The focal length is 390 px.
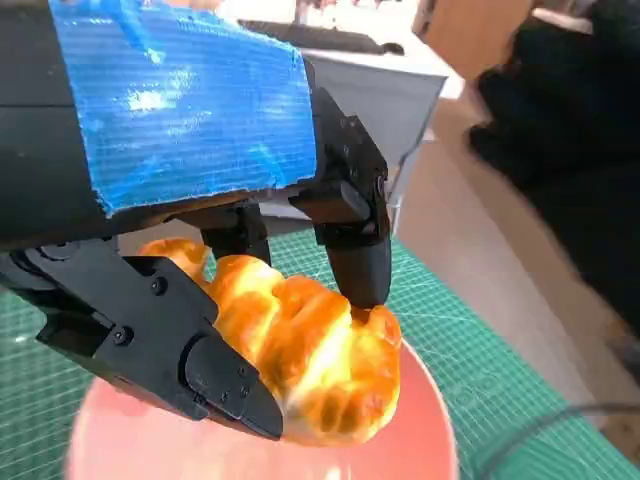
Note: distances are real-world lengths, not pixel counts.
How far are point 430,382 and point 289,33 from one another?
0.965 m

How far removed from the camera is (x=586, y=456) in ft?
1.059

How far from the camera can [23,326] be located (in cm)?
33.1

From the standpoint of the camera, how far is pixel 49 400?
28.7 centimetres

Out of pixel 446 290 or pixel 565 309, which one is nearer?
pixel 446 290

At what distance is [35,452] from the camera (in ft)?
0.850

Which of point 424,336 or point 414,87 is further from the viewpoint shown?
point 414,87

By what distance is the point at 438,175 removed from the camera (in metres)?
2.247

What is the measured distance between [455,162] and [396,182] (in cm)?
147.6

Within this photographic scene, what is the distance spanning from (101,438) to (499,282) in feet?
5.410

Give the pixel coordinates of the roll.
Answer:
(320, 366)

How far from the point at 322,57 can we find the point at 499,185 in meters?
1.758

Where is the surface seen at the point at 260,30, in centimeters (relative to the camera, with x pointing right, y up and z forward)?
(-14.3, 52.0, 95.5)

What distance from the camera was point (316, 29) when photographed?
108.5 cm

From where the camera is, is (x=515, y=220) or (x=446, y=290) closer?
(x=446, y=290)

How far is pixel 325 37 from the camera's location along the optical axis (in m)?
1.021

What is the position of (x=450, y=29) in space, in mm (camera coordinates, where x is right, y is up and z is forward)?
(1101, 1779, 3246)

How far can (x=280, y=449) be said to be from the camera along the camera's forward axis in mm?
279

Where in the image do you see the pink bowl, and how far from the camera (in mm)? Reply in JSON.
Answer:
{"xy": [421, 449], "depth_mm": 228}
